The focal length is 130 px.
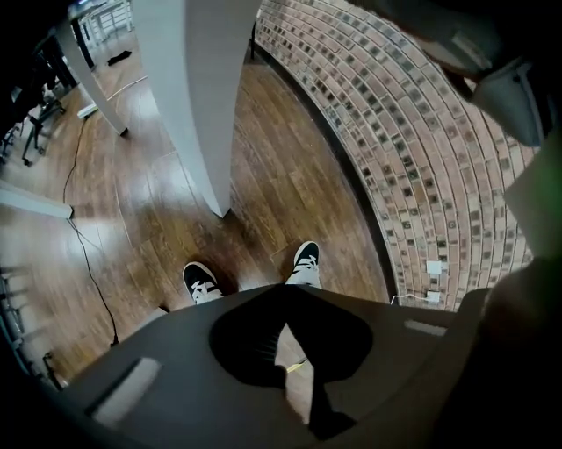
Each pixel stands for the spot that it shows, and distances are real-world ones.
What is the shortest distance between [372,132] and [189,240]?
98.2cm

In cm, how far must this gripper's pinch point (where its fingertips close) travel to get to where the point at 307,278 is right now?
39.1

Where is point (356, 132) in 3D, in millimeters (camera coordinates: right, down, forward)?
(407, -494, 597)

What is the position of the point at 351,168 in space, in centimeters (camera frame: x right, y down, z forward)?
(42.6, -33.1, 74.1)

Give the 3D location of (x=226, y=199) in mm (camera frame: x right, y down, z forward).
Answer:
(-164, -64, 360)

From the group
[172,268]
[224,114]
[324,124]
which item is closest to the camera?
[224,114]

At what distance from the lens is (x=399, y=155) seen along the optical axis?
476mm

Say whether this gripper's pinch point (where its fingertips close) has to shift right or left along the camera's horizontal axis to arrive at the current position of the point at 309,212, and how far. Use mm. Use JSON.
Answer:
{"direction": "right", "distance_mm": 125}

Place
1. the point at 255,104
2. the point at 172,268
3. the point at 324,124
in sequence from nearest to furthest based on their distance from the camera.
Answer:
the point at 172,268 < the point at 255,104 < the point at 324,124

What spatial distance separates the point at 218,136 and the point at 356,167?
0.813 metres

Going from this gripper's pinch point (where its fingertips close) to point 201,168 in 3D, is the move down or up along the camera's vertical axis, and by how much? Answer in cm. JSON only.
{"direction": "up", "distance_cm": 12.0}

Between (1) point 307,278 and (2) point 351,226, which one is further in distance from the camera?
(2) point 351,226

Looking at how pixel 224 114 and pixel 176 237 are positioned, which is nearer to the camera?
pixel 224 114

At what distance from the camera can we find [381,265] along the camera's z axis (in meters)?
0.838

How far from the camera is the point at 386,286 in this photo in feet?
2.789

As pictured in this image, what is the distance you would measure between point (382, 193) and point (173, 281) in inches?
42.87

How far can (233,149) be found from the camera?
0.552 metres

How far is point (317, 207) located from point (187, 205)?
1.978 ft

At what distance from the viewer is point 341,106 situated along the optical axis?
576 millimetres

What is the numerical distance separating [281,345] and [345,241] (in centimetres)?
65.6

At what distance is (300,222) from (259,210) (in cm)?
20.7

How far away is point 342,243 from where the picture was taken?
72.1cm

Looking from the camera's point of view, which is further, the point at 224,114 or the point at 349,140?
the point at 349,140

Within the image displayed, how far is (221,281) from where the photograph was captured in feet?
1.555

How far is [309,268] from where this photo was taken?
0.515m

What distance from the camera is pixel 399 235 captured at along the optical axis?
0.643 meters

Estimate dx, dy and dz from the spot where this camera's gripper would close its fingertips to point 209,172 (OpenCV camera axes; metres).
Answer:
(-0.106, -0.119, 0.047)
